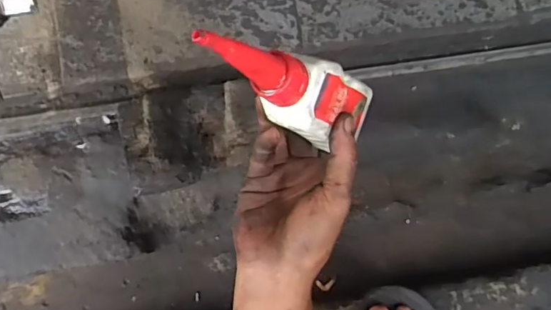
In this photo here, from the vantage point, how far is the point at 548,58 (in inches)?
26.36

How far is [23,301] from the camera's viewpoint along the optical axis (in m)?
0.621

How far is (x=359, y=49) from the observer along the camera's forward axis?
63.5 cm

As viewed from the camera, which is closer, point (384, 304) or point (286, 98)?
point (286, 98)

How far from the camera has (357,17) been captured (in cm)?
63.3

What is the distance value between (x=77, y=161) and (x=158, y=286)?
0.624ft

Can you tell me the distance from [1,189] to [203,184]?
0.810 feet

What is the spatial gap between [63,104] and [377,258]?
45.5 centimetres

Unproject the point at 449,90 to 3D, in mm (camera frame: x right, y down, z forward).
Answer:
(234, -87, 657)

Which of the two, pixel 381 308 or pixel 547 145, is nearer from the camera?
pixel 381 308

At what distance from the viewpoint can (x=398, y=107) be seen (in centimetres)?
65.4

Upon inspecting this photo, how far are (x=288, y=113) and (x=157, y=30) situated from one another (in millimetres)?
372

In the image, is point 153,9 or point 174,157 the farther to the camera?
point 153,9

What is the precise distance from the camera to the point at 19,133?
24.13 inches

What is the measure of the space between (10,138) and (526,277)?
669mm

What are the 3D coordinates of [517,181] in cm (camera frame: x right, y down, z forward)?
(33.3, 3.6, 67.5)

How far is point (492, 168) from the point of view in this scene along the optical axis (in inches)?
26.69

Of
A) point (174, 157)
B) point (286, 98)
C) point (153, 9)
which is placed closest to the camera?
point (286, 98)

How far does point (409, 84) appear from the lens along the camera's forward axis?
65.4cm

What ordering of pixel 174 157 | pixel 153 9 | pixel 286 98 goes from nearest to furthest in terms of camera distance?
pixel 286 98
pixel 174 157
pixel 153 9

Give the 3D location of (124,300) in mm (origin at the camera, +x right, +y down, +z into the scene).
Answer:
(-196, 189, 633)

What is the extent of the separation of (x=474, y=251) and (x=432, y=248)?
0.060 metres

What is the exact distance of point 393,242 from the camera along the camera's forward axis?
2.188ft
